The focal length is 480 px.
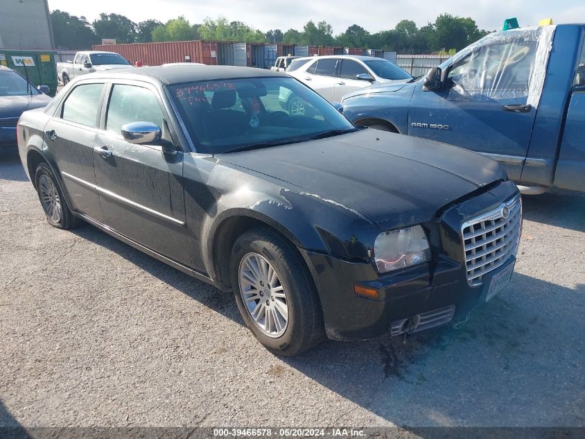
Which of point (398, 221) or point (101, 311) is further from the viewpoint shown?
point (101, 311)

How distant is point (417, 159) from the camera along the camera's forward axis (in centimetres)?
320

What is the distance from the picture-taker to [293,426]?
7.93 feet

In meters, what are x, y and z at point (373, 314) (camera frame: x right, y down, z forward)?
(0.42, 0.48, 2.45)

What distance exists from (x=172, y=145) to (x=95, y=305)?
137 centimetres

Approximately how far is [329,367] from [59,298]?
88.2 inches

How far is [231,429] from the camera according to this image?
2401mm

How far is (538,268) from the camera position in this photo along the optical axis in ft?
13.3

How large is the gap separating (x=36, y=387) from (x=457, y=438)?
2.31 meters

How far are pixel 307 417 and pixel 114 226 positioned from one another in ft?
8.16

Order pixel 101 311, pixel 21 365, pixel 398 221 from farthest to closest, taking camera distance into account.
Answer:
pixel 101 311 → pixel 21 365 → pixel 398 221

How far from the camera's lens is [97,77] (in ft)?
14.1

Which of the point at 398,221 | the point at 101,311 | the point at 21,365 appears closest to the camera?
the point at 398,221

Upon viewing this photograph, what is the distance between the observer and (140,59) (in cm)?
3507

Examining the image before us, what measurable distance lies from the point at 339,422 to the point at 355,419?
0.27 ft

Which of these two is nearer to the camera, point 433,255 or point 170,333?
point 433,255

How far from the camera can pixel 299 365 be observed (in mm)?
2902

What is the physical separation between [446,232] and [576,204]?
4.18 metres

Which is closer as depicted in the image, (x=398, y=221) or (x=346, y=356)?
(x=398, y=221)

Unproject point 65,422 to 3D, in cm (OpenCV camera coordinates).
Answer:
(-118, 105, 249)

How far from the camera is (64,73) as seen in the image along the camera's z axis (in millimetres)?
22289

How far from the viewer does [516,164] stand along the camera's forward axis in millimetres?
5158

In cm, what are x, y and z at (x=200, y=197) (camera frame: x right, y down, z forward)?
(-59, -14, 310)
